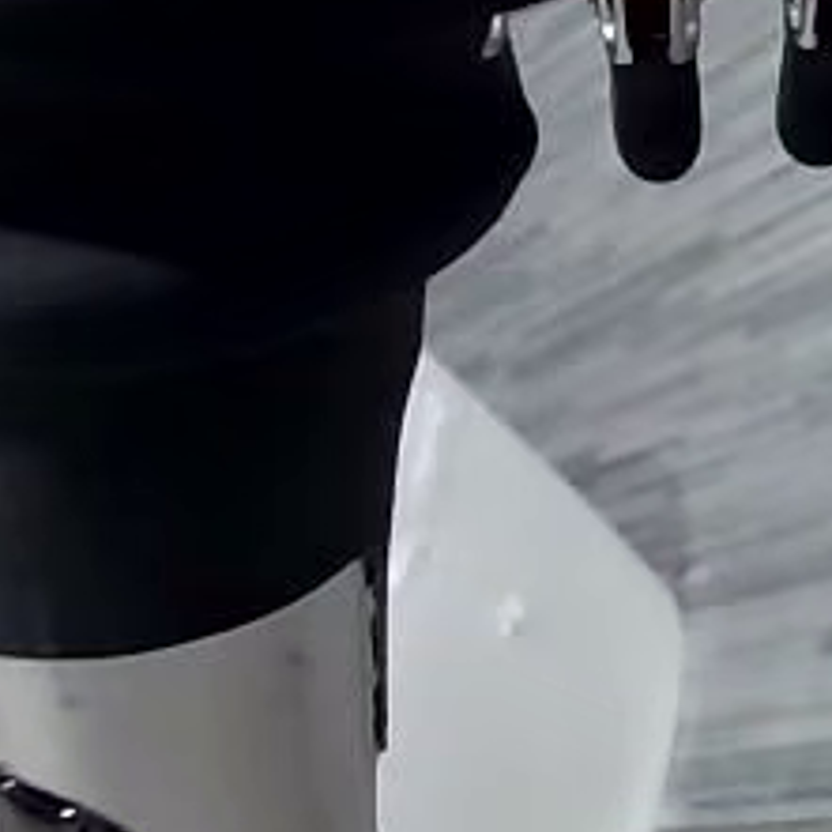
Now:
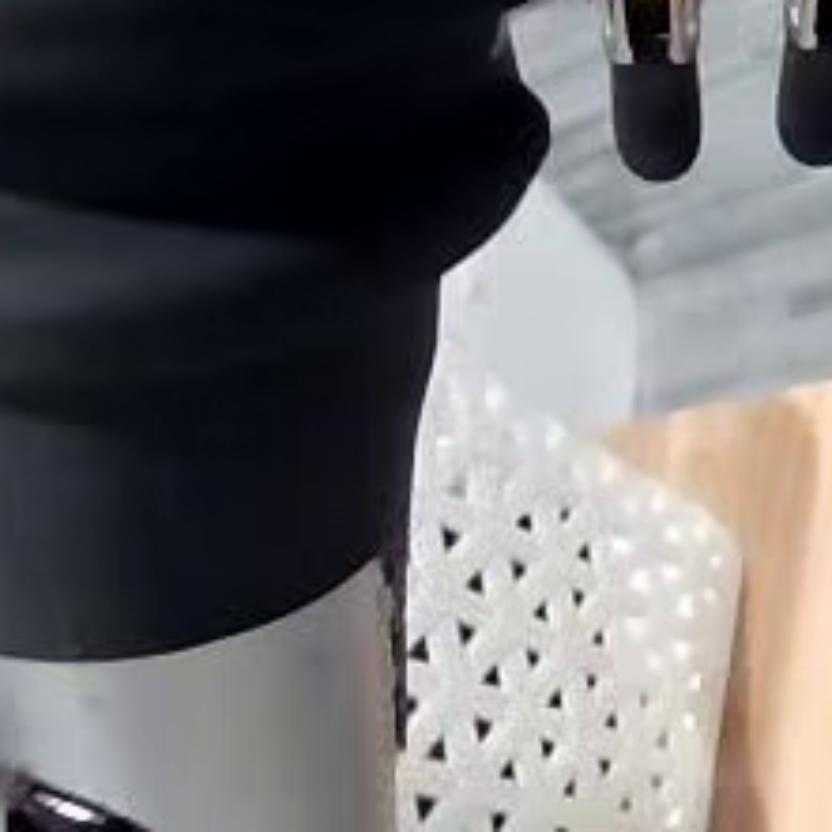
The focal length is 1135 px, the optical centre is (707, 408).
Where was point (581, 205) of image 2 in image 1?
[631, 533]
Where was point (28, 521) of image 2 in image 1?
on the gripper
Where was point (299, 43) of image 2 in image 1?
on the gripper
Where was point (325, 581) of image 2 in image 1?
on the gripper
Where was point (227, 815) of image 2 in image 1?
on the gripper
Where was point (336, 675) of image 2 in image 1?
on the gripper
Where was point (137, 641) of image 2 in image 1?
on the gripper
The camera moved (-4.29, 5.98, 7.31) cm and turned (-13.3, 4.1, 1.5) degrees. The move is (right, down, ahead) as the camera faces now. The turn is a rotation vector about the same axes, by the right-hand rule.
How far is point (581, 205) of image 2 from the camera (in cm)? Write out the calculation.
In image 1: (631, 533)
Lens distortion: small
Corrected for the turn = (631, 533) rotated by (13.3, -4.1, -1.5) degrees = (548, 271)
Disparity in y = 271 - 205 = 66 px
Pixels from centre = 271 - 408 = -137 px
Depth = (focal length * move down - pixels from centre * move ahead) / disparity = (1135 * 5.98 - (-137) * 7.31) / 66 = (6787.3 - (-1001.47)) / 66 = 7788.77 / 66 = 118.0 cm
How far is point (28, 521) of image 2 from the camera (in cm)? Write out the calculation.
In image 1: it moves with the camera, so can't triangulate
Estimated depth: about 5.8 cm
